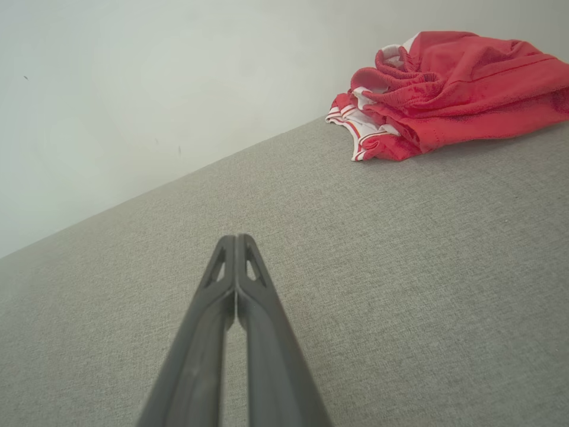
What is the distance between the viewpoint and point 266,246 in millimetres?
255

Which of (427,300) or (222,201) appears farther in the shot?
(222,201)

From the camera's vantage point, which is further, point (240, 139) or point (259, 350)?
point (240, 139)

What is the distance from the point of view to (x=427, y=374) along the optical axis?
16.0cm

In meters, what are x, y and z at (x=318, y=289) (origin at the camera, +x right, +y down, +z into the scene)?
(0.023, 0.054, 0.213)

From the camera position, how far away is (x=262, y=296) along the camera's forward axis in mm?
76

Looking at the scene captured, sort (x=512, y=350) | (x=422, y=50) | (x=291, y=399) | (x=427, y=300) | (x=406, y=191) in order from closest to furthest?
(x=291, y=399) < (x=512, y=350) < (x=427, y=300) < (x=406, y=191) < (x=422, y=50)

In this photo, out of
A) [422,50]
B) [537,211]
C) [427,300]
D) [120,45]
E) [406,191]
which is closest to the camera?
[427,300]

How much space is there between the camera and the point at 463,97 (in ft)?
0.91

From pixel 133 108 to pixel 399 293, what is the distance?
568mm

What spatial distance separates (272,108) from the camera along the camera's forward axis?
594mm

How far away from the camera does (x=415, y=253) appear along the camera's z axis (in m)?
0.21

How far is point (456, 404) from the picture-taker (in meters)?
0.15

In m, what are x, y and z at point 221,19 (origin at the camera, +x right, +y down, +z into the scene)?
(-0.110, -0.341, 0.495)

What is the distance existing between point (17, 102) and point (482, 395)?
764 millimetres

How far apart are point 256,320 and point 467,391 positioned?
0.14 metres

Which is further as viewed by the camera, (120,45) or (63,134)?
(63,134)

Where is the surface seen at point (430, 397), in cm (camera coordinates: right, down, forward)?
(7.2, 9.1, 15.3)

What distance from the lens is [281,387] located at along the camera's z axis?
0.06 m

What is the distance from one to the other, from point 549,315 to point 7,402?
389mm

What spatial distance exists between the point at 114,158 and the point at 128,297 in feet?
1.45

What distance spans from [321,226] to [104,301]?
0.22 meters

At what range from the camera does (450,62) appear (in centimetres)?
30.3
